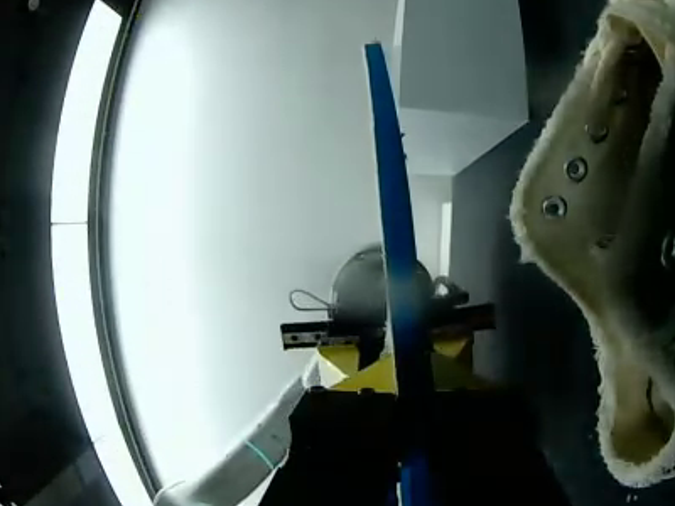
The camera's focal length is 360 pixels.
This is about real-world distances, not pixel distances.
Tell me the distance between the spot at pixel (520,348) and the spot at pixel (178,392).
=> About 2.12m
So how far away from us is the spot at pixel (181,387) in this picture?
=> About 1.91m
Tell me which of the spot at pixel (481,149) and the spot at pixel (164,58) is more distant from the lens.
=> The spot at pixel (164,58)
